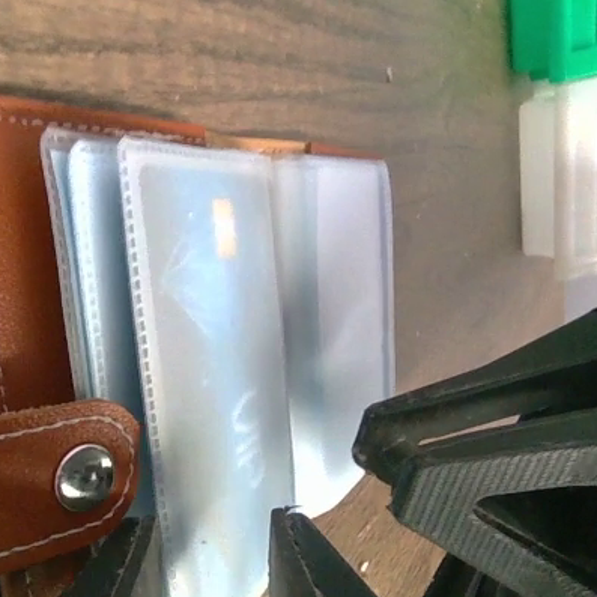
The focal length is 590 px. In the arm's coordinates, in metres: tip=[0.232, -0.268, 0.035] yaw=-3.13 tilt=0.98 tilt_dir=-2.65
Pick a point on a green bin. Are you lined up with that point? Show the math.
Green bin: at (582, 23)
Spot straight below the gripper: (174, 538)
Error right in the picture ~ 0.316 m
Error up in the picture ~ 0.197 m
Picture right, in the arm's axes = (cos(yaw), sin(yaw)) = (cos(-3.13), sin(-3.13)) = (-1.000, -0.012)
Picture up, in the arm's axes = (-sin(yaw), cos(yaw)) = (0.012, -1.000)
Move = error right * picture right + error up * picture up = 0.316 * (-1.000, -0.012) + 0.197 * (0.012, -1.000) = (-0.314, -0.201) m
Target = tip + move = (0.232, -0.268) + (-0.314, -0.201) = (-0.082, -0.469) m
Distance to move = sqrt((-0.314)**2 + (-0.201)**2) = 0.373 m
Lined up (within 0.02 m)? 0.373 >= 0.02, so no
